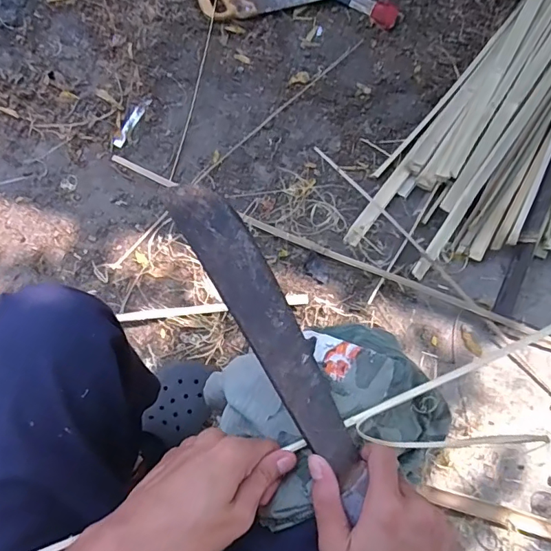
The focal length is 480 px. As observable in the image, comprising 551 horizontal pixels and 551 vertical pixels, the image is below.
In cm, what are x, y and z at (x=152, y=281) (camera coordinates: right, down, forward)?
(-24.5, 1.3, 95.0)

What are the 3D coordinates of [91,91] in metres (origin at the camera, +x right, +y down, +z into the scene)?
(-0.441, -0.441, 1.150)

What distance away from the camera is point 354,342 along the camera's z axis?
0.41m

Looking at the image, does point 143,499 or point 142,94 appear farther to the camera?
point 142,94

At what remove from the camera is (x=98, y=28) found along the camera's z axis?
3.992ft

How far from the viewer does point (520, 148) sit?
1101mm

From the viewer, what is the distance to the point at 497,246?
102.1cm

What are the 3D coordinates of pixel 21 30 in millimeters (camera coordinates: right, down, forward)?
(-625, -602, 1181)

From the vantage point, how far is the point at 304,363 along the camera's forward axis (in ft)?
1.23

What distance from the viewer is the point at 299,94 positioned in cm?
118.5

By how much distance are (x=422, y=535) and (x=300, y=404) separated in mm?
125

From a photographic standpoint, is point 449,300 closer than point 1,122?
Yes

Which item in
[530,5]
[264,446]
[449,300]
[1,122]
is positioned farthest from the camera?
[530,5]

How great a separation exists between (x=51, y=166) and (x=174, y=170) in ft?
0.90

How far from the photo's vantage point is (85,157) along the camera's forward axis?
1083 mm

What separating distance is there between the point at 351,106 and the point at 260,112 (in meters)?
0.22

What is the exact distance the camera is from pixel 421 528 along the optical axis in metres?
0.34

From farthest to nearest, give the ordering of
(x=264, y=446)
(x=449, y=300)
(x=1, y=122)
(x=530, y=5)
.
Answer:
1. (x=530, y=5)
2. (x=1, y=122)
3. (x=449, y=300)
4. (x=264, y=446)

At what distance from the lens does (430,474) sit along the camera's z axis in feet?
2.70

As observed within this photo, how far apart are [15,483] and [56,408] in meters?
0.06

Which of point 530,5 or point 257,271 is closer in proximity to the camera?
point 257,271

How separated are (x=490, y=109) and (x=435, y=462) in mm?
793

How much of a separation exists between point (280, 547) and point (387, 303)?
25.66 inches
